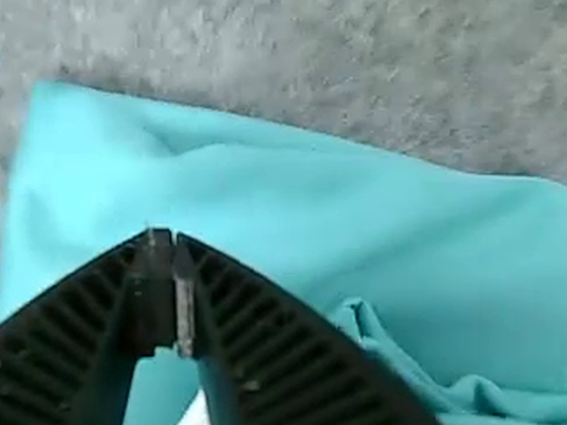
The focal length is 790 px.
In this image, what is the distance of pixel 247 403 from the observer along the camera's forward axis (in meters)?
0.093

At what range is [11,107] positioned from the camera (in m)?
0.176

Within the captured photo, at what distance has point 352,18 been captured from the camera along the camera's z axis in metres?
0.185

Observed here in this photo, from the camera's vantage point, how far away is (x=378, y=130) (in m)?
0.194

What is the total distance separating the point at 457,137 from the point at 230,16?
63 millimetres

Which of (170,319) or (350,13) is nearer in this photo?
(170,319)

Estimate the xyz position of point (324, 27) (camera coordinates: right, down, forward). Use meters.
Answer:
(0.010, -0.043, 0.184)

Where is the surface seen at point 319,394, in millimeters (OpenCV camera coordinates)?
(4, 20, 94)

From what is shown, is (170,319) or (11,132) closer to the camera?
(170,319)

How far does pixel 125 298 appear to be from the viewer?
110mm

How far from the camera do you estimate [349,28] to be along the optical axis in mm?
185

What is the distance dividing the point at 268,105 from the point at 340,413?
0.107m

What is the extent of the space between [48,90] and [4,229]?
3.4cm

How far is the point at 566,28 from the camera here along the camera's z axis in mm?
196

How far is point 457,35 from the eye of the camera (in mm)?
191

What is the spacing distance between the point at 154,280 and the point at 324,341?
2.6 cm

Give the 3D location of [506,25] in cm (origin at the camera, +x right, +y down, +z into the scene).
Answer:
(5.3, -4.5, 19.3)

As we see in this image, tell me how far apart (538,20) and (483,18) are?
0.044ft

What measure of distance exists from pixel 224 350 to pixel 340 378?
15mm

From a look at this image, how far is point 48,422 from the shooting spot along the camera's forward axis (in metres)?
0.088
